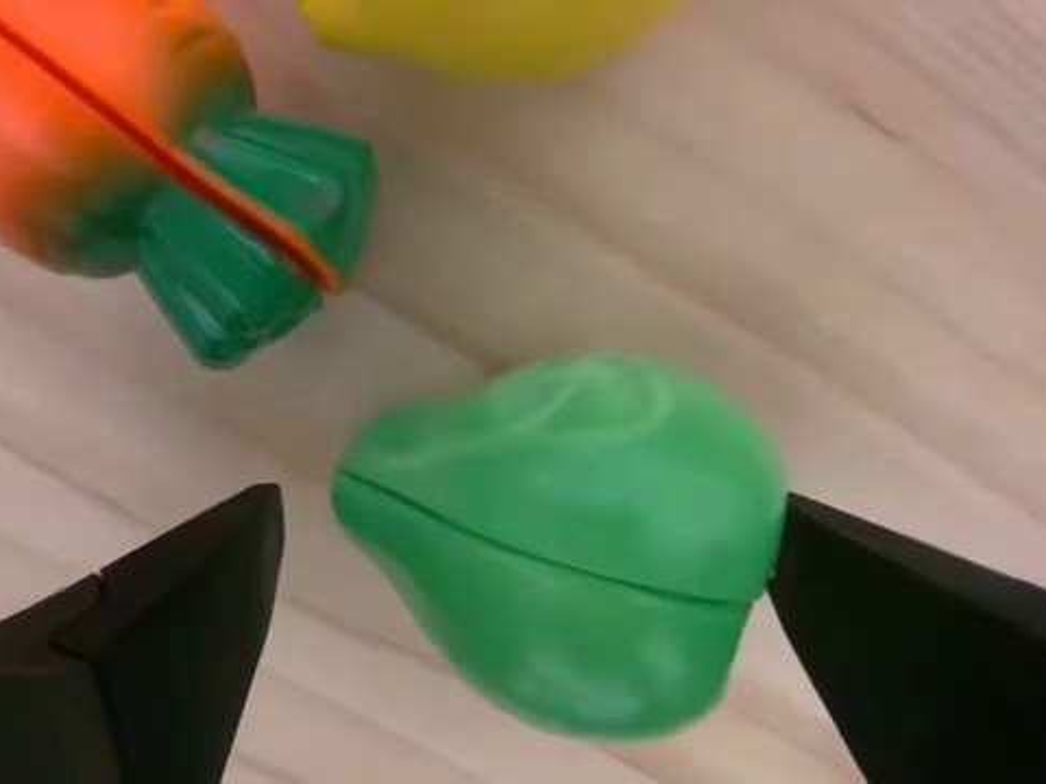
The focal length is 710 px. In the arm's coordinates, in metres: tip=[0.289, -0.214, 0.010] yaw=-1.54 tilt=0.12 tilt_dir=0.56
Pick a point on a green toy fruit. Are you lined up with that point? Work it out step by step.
Green toy fruit: at (558, 501)
Where the gripper would land: (512, 519)
Error right in the picture ≈ 0.003 m
Error up in the picture ≈ 0.015 m
Picture right, in the arm's axes = (cos(yaw), sin(yaw)) = (cos(-1.54), sin(-1.54)) = (0.031, -1.000)
Picture up, in the arm's axes = (-sin(yaw), cos(yaw)) = (1.000, 0.031)
Move = error right · picture right + error up · picture up = 0.003 · (0.031, -1.000) + 0.015 · (1.000, 0.031) = (0.015, -0.003) m
Goal = tip + move = (0.289, -0.214) + (0.015, -0.003) = (0.304, -0.217) m
Length of the move = √(0.015² + (-0.003)²) = 0.015 m
Lined up (within 0.02 m)? 0.015 < 0.02, so yes
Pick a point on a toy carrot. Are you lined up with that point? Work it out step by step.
Toy carrot: at (59, 112)
Where the gripper would land: (512, 519)
Error right in the picture ≈ -0.049 m
Error up in the picture ≈ 0.056 m
Picture right, in the arm's axes = (cos(yaw), sin(yaw)) = (cos(-1.54), sin(-1.54)) = (0.031, -1.000)
Picture up, in the arm's axes = (-sin(yaw), cos(yaw)) = (1.000, 0.031)
Move = error right · picture right + error up · picture up = -0.049 · (0.031, -1.000) + 0.056 · (1.000, 0.031) = (0.054, 0.051) m
Goal = tip + move = (0.289, -0.214) + (0.054, 0.051) = (0.343, -0.163) m
Length of the move = √(0.054² + 0.051²) = 0.074 m
Lined up (within 0.02 m)? 0.074 ≥ 0.02, so no
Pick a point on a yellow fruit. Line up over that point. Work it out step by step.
Yellow fruit: at (471, 35)
Where the gripper would land: (512, 519)
Error right in the picture ≈ -0.007 m
Error up in the picture ≈ 0.063 m
Picture right, in the arm's axes = (cos(yaw), sin(yaw)) = (cos(-1.54), sin(-1.54)) = (0.031, -1.000)
Picture up, in the arm's axes = (-sin(yaw), cos(yaw)) = (1.000, 0.031)
Move = error right · picture right + error up · picture up = -0.007 · (0.031, -1.000) + 0.063 · (1.000, 0.031) = (0.063, 0.009) m
Goal = tip + move = (0.289, -0.214) + (0.063, 0.009) = (0.352, -0.205) m
Length of the move = √(0.063² + 0.009²) = 0.064 m
Lined up to begin with (within 0.02 m)? 0.064 ≥ 0.02, so no
